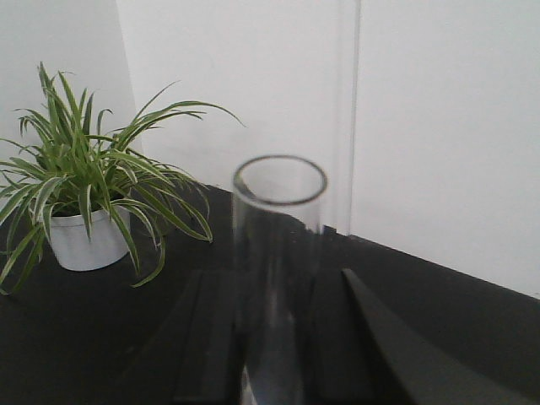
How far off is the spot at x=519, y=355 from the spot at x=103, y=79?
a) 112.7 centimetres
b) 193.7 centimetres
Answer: a)
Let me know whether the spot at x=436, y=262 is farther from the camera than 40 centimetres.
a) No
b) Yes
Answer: b)
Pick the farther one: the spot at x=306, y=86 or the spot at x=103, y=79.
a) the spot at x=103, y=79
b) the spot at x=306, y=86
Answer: a)
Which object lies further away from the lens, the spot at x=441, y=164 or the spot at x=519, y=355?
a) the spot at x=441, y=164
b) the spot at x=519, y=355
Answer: a)
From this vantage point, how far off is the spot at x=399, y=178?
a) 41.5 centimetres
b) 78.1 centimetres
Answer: b)
